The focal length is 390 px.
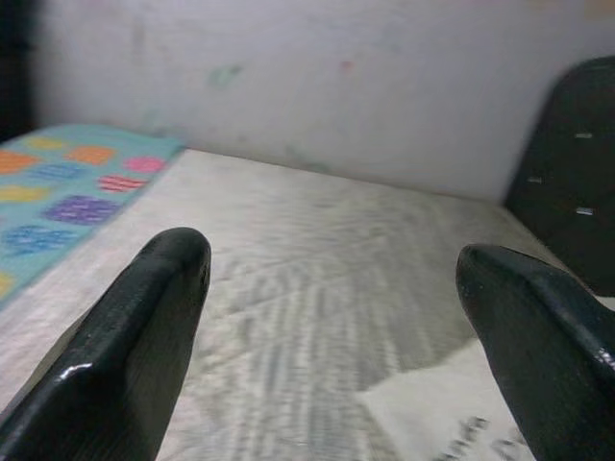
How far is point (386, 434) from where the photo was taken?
524 mm

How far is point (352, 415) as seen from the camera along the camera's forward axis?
55.3cm

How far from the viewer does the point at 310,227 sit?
1.05m

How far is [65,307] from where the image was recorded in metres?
0.64

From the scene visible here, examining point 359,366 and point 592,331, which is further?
point 359,366

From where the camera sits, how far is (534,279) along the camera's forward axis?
0.07 meters

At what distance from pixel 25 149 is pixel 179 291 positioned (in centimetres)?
137.0

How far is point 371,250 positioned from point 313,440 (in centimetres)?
56.0

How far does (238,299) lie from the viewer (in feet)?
2.42

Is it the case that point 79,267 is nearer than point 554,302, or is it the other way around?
point 554,302

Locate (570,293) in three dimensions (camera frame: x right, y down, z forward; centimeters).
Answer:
(4.5, 1.2, 6.9)

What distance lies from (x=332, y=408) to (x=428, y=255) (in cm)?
57.3

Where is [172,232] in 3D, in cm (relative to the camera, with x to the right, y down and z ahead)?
(-3.3, 0.1, 9.2)

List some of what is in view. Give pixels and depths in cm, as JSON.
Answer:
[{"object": "mattress", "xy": [287, 250], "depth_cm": 92.7}]

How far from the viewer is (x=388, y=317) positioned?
0.77m

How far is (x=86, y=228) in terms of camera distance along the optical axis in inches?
33.76

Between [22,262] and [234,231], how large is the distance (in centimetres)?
42.4

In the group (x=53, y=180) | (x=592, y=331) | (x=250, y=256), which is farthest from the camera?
(x=53, y=180)
